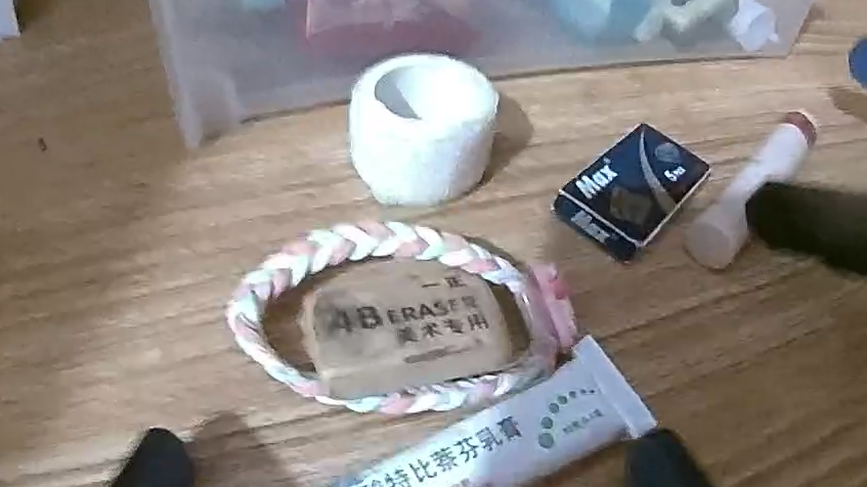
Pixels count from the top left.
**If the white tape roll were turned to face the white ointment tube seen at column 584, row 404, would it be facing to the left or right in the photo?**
right

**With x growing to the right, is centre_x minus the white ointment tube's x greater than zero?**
no

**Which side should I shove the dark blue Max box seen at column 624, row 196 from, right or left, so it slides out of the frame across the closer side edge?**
left

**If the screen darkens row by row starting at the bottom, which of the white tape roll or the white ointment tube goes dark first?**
the white ointment tube

